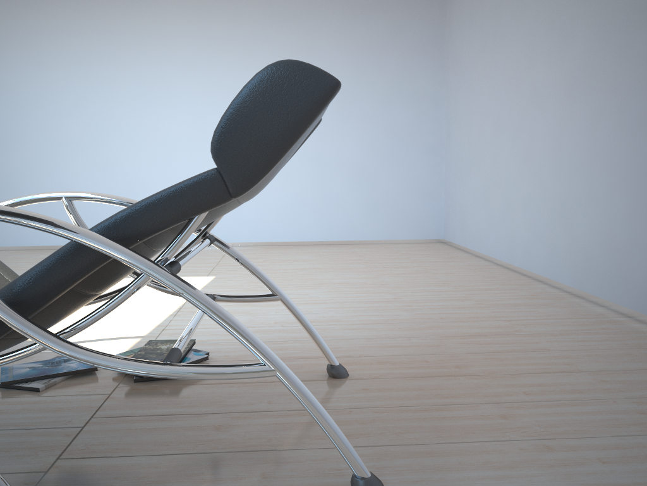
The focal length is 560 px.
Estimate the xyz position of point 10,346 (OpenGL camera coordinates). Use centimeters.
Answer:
(-80, -26, -143)

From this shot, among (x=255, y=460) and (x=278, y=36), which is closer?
(x=255, y=460)

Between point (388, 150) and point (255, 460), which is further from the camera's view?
point (388, 150)

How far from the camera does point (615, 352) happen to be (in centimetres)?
225

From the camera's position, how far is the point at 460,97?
5.48 m

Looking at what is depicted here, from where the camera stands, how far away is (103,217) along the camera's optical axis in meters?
5.90

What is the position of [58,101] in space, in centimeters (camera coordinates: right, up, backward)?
(-272, 145, -574)

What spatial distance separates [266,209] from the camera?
600 centimetres

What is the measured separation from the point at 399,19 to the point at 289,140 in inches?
206

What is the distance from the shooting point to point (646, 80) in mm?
2659

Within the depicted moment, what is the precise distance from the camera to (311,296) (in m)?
3.39

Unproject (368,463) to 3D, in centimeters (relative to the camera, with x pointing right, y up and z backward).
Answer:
(11, -55, -139)

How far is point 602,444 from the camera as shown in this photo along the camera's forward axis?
4.85 ft

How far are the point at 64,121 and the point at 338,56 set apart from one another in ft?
9.58

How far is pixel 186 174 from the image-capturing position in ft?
19.4

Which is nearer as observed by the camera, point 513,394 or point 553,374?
point 513,394

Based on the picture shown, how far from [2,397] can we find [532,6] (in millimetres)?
3857

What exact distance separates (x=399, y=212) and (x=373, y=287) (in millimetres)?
2576

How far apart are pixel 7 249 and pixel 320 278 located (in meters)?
3.79

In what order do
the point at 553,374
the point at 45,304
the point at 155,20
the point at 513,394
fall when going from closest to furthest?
the point at 45,304 < the point at 513,394 < the point at 553,374 < the point at 155,20

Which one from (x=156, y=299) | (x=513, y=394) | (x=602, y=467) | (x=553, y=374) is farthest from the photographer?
(x=156, y=299)

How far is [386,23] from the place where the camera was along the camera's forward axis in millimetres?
5870

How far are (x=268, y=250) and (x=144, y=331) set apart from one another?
10.0 feet
